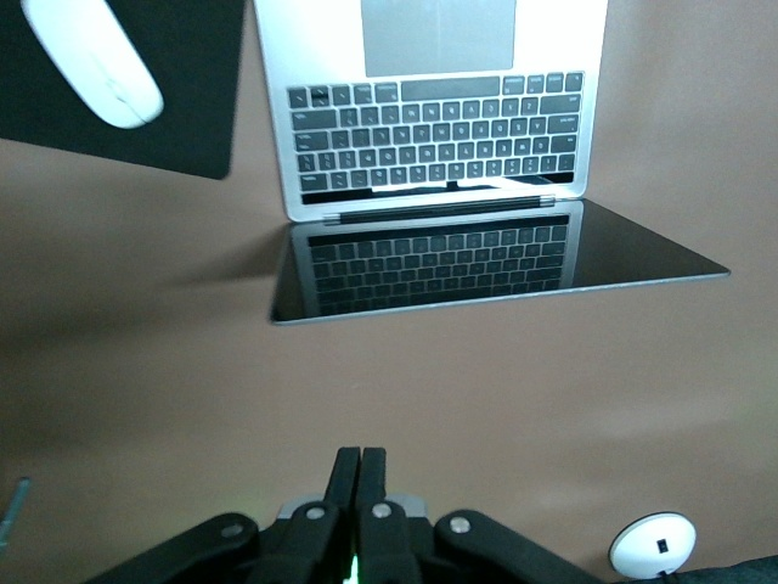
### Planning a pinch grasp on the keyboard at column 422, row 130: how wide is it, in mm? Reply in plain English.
The keyboard at column 422, row 130 is approximately 91 millimeters in width.

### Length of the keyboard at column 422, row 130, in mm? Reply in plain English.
The overall length of the keyboard at column 422, row 130 works out to 270 millimeters.

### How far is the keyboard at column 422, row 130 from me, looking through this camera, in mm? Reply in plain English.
The camera sees the keyboard at column 422, row 130 at a depth of 434 millimeters.

